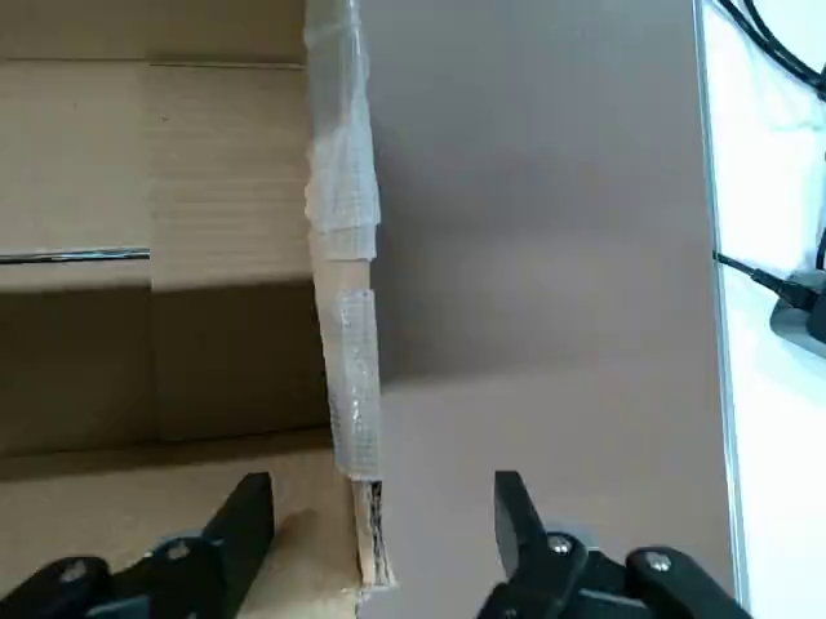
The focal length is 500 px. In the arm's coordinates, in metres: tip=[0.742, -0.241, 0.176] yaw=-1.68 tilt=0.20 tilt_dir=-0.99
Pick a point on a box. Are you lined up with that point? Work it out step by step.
Box: pixel (194, 361)
Where the gripper would land: (387, 486)
Gap right in the picture ≈ -0.099 m
Gap up in the picture ≈ 0.026 m
Picture right, in the arm's axes = (cos(yaw), sin(yaw)) = (cos(-1.68), sin(-1.68)) = (-0.109, -0.994)
Picture up, in the arm's axes = (-sin(yaw), cos(yaw)) = (0.994, -0.109)
Move = gap right · picture right + gap up · picture up = -0.099 · (-0.109, -0.994) + 0.026 · (0.994, -0.109) = (0.037, 0.096) m
New position = tip + move = (0.742, -0.241) + (0.037, 0.096) = (0.779, -0.145) m
Distance to move = √(0.037² + 0.096²) = 0.103 m
Lined up (within 0.02 m)? 0.103 ≥ 0.02, so no
